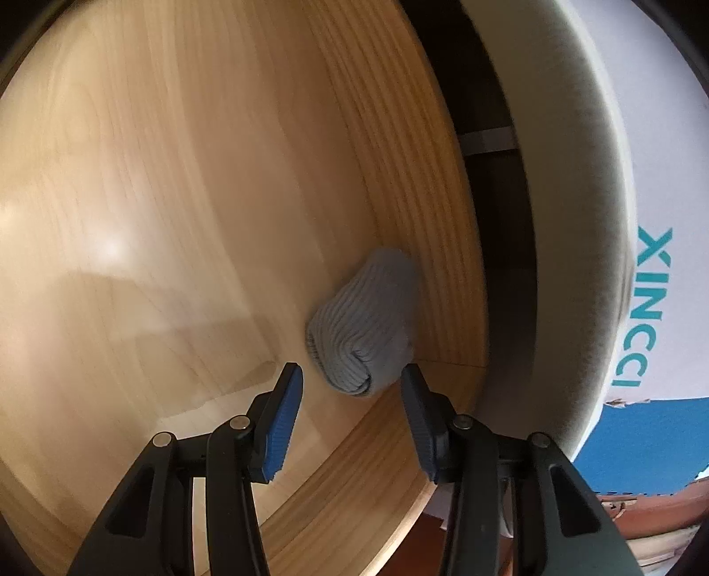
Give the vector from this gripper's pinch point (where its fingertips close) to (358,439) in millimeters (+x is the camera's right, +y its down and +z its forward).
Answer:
(2, 52, 30)

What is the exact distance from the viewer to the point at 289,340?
119 millimetres

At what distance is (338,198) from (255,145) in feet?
0.178

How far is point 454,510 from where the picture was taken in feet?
0.151

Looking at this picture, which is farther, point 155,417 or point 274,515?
point 274,515

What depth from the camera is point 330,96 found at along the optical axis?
0.420ft

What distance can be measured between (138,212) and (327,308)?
0.092 m

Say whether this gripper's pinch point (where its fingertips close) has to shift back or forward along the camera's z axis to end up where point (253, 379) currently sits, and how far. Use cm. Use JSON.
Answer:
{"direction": "back", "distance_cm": 2.4}

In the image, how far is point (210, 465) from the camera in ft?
0.166

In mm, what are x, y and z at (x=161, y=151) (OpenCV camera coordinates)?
(-68, -53, 68)

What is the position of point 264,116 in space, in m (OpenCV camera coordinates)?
(-0.041, -0.083, 0.098)

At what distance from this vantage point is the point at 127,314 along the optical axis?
0.214 feet

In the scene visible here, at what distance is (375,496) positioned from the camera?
0.396 feet

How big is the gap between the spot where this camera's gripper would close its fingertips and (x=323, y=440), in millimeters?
51

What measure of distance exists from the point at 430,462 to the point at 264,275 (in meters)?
0.091

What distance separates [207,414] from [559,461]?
120 mm

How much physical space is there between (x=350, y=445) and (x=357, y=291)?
0.099 m

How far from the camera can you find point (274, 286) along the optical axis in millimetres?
112

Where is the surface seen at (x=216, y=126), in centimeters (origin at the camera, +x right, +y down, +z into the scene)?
(-5.5, -7.0, 8.3)

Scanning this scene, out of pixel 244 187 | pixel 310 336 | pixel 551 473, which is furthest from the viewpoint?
pixel 310 336

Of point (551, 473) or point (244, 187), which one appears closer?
point (551, 473)

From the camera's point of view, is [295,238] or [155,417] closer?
[155,417]

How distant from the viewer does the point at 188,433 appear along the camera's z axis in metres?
0.081

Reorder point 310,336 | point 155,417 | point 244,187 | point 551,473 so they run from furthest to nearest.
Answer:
point 310,336 > point 244,187 > point 155,417 > point 551,473

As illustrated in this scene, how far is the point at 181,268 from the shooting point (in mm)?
80

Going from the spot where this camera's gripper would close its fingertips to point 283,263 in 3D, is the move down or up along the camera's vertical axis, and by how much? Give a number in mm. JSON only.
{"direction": "up", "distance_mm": 52}

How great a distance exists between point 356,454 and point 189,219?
0.502 feet
